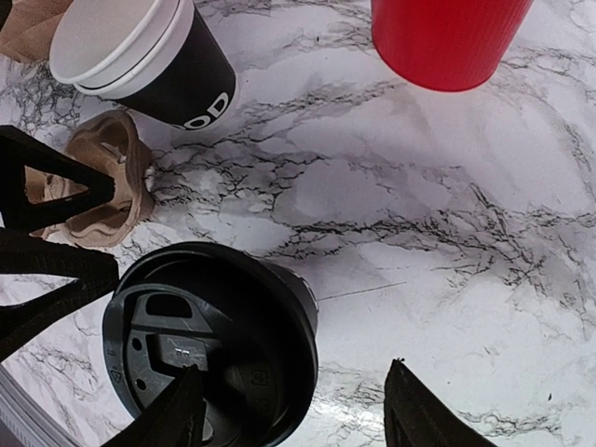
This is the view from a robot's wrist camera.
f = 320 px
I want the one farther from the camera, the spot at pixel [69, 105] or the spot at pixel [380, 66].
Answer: spot at pixel [69, 105]
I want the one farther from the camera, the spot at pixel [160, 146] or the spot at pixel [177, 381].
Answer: spot at pixel [160, 146]
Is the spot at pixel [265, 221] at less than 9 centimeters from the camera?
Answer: No
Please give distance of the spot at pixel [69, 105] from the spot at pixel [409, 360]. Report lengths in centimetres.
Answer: 41.7
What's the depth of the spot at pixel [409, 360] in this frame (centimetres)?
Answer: 19.2
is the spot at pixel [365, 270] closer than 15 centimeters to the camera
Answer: No
